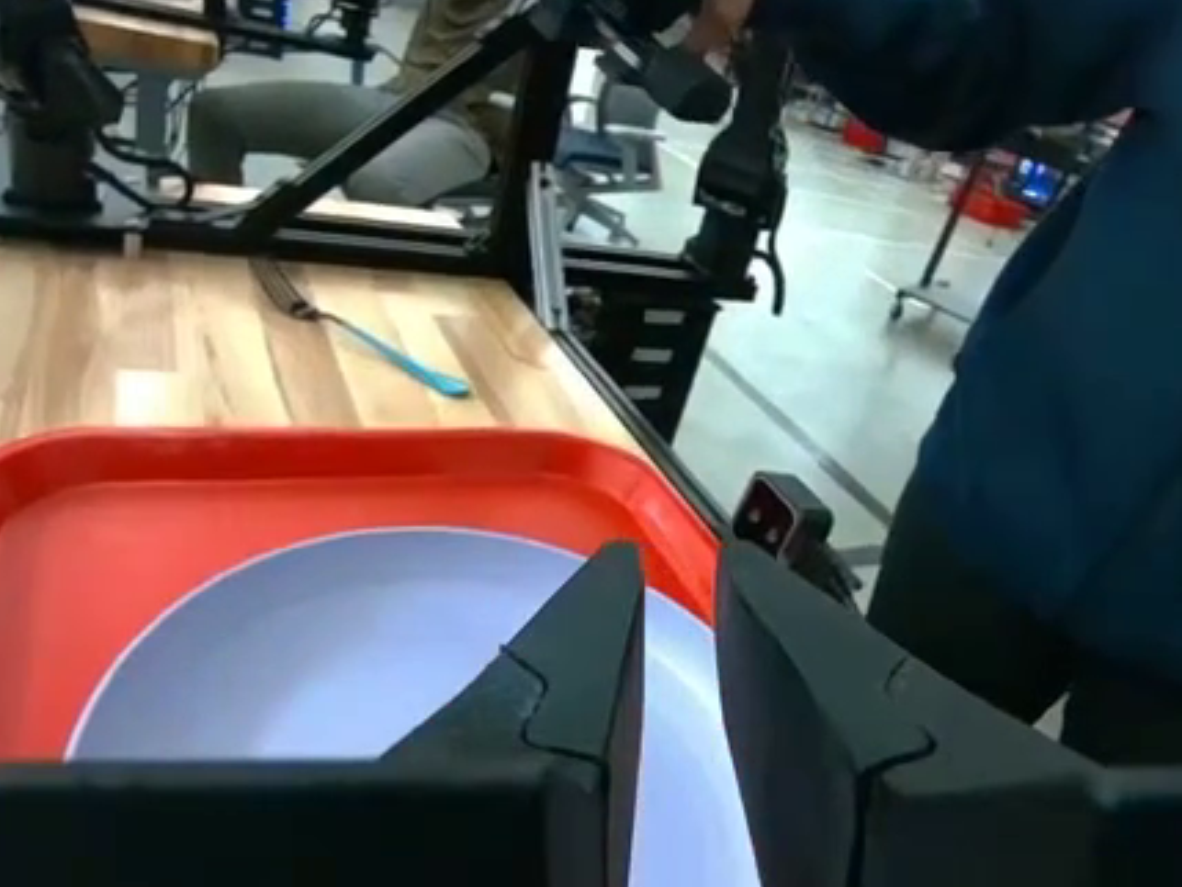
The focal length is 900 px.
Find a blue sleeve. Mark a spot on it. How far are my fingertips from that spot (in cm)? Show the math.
Where the fingertips would meet: pixel (689, 591), depth ≈ 11.0 cm
Blue sleeve: pixel (960, 64), depth ≈ 54.3 cm
Ahead = object depth − fingertip depth = 54.3 − 11.0 = 43.3 cm
Right of the fingertips ≈ 20.7 cm
Down from the fingertips ≈ -24.6 cm
Distance = √(ahead² + right² + down²) = √(43.3² + 20.7² + (-24.6)²) = 53.9 cm
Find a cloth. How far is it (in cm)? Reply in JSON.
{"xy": [1147, 472], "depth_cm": 47.4}
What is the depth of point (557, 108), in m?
0.76
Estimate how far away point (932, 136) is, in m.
0.58
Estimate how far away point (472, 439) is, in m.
0.52
